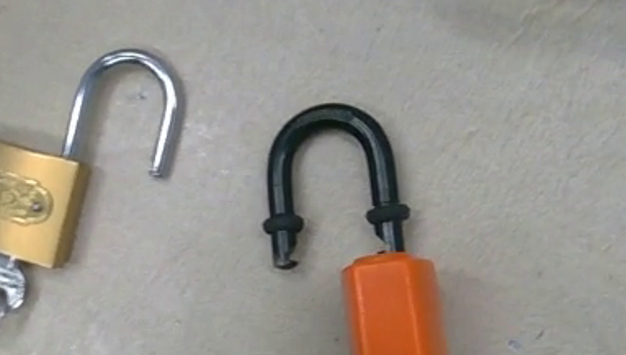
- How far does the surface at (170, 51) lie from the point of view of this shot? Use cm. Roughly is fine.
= 20
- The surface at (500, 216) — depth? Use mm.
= 182
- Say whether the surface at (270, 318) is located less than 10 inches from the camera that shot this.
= Yes.
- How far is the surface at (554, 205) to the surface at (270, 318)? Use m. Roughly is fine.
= 0.07
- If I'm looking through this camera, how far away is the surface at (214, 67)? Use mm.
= 196
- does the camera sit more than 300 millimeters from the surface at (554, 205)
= No.
